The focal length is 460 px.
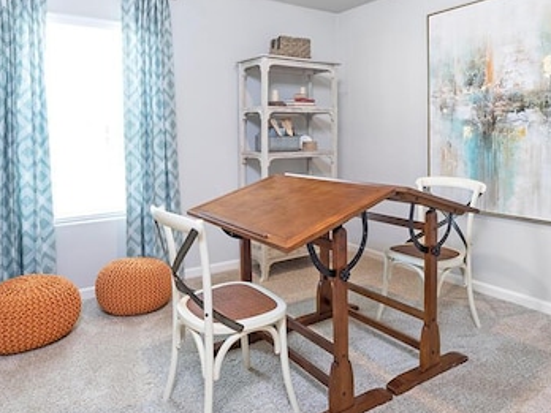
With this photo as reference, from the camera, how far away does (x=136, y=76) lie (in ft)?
11.0

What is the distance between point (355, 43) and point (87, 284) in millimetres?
3191

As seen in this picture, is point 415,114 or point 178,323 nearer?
point 178,323

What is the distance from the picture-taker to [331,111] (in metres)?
4.20

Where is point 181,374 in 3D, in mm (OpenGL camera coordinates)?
(-469, -831, -2360)

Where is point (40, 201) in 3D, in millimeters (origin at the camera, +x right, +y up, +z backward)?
(-1570, 37, -3087)

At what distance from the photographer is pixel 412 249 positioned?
2.86m

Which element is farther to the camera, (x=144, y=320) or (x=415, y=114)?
(x=415, y=114)

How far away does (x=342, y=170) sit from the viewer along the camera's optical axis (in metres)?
4.65

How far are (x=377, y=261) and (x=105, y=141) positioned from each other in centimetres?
258

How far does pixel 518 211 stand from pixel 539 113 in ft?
2.19

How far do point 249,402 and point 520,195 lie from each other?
7.39ft

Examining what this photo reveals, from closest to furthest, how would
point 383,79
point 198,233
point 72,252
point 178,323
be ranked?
1. point 198,233
2. point 178,323
3. point 72,252
4. point 383,79

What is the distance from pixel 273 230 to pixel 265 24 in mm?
2865

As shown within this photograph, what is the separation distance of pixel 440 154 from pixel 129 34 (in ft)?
8.36

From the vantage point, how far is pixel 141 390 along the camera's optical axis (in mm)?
2231

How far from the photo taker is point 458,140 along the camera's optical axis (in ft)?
11.4

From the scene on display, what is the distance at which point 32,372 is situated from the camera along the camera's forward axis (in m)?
2.39

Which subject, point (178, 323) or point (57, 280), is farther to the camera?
point (57, 280)

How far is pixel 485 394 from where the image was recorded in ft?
7.07

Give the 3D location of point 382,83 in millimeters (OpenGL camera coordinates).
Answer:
(973, 1128, -4130)

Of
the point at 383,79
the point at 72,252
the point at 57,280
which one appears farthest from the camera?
the point at 383,79

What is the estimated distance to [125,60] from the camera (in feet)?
10.9
